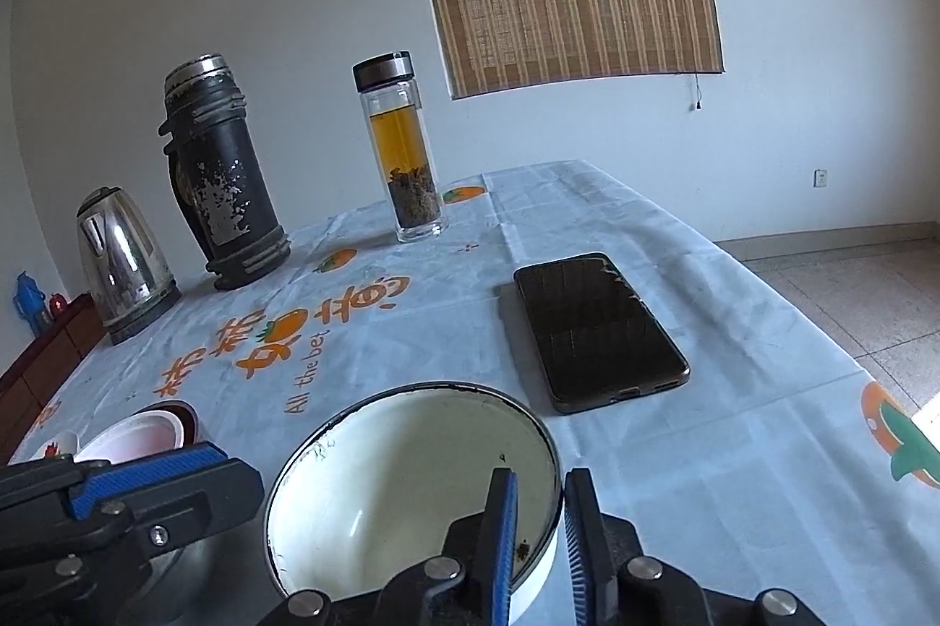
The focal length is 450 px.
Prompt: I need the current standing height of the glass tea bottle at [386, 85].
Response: about 20.4 cm

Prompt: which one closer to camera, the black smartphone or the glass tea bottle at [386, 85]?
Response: the black smartphone

